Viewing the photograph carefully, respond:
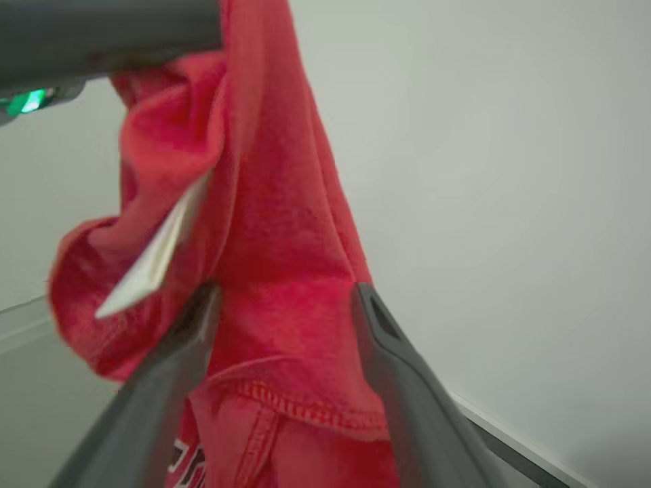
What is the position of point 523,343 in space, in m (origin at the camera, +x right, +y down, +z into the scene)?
(0.312, 0.158, 0.545)

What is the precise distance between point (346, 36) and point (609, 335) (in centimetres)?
62.1

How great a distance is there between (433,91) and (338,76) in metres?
0.199

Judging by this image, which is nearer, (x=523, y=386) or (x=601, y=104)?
(x=601, y=104)

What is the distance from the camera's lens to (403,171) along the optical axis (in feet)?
2.008

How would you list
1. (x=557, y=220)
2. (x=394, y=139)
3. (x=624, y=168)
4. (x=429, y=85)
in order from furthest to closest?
(x=394, y=139) → (x=429, y=85) → (x=557, y=220) → (x=624, y=168)

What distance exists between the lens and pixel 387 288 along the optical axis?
706 millimetres

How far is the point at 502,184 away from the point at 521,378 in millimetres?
321

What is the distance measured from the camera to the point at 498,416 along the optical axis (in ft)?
2.000

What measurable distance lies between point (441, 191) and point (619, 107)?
23.3 cm

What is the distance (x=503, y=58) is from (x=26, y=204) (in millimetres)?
792

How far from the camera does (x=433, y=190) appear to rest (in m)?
0.582

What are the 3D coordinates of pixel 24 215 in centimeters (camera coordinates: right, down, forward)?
(-54.8, -5.4, 54.3)

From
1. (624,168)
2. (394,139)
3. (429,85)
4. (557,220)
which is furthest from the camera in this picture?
(394,139)

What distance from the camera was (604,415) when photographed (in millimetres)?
488

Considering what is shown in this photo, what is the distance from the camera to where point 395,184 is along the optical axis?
2.067 feet

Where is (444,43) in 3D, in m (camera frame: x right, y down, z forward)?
(0.169, -0.288, 0.514)

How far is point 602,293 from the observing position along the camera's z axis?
1.501 ft

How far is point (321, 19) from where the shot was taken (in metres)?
0.647

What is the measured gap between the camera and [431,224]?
602mm

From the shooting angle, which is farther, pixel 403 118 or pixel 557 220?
pixel 403 118

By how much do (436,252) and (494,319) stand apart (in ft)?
0.473

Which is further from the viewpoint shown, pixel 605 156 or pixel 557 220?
pixel 557 220
